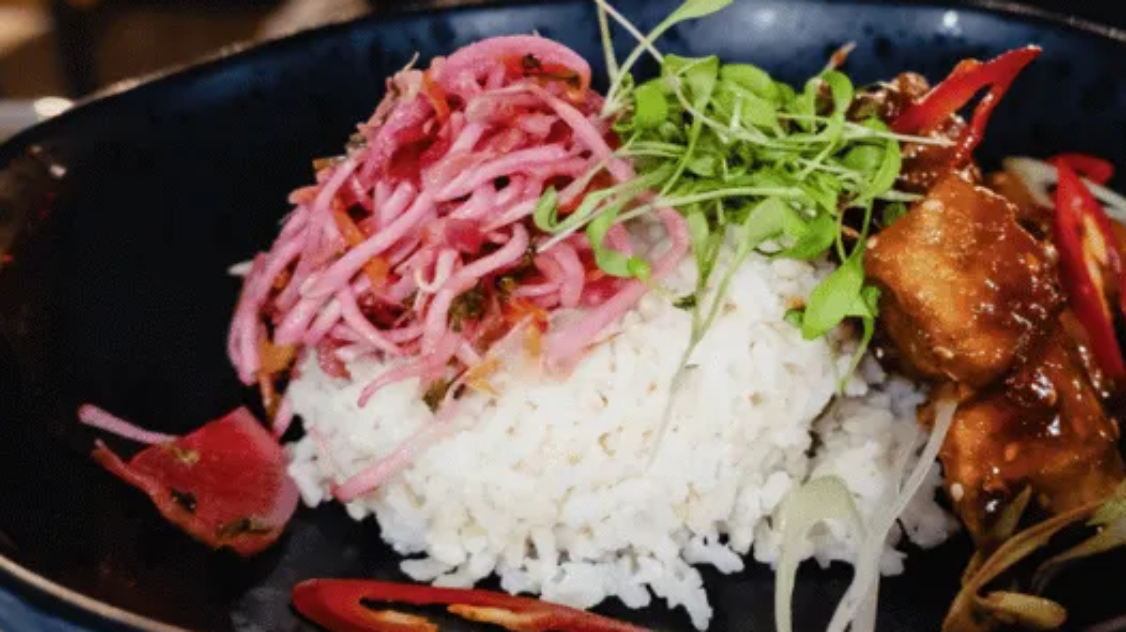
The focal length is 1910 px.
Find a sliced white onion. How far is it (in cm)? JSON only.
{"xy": [872, 560], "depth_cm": 28.9}
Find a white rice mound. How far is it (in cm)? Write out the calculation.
Position in the image: (598, 459)
Edges: (302, 491), (913, 420)
Size in pixels = √((913 − 302)² + (491 − 420)²) = 615 px
Physical size ≈ 9.9 cm
Distance from the camera = focal length × physical size / size in pixels = 1910 × 9.9 / 615 = 30.7 cm
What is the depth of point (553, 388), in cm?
30.8
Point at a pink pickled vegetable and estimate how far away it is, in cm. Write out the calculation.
Position in the image: (446, 236)
Edges: (245, 382), (600, 112)
Size in pixels = √((600 − 245)² + (382 − 112)²) = 446 px
Physical size ≈ 7.2 cm
Distance from the camera = focal length × physical size / size in pixels = 1910 × 7.2 / 446 = 30.8 cm
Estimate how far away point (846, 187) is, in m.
0.309
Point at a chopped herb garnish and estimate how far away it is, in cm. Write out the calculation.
Position in the image: (741, 170)
Edges: (609, 76), (874, 290)
Size in pixels = √((874 − 609)² + (290 − 76)²) = 341 px
Physical size ≈ 5.5 cm
Distance from the camera = focal length × physical size / size in pixels = 1910 × 5.5 / 341 = 30.8 cm
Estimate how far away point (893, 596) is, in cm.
29.3
